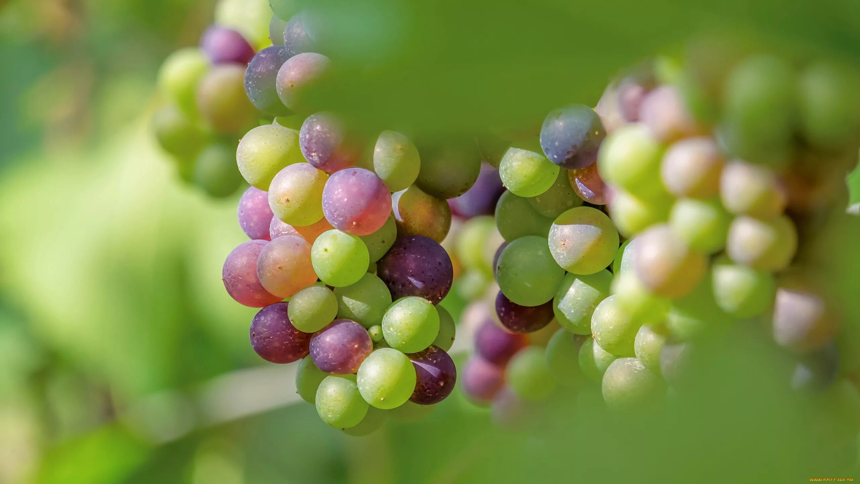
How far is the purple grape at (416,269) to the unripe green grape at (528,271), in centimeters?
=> Estimated: 2.3 cm.
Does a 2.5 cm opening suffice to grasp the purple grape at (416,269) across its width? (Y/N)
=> Y
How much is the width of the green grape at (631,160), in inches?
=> Maybe 0.4 in.
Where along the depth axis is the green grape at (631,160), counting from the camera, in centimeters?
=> It's 17.3 cm away.
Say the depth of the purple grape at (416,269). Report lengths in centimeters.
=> 20.7 cm.
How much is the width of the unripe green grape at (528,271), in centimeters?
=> It measures about 1.4 cm.
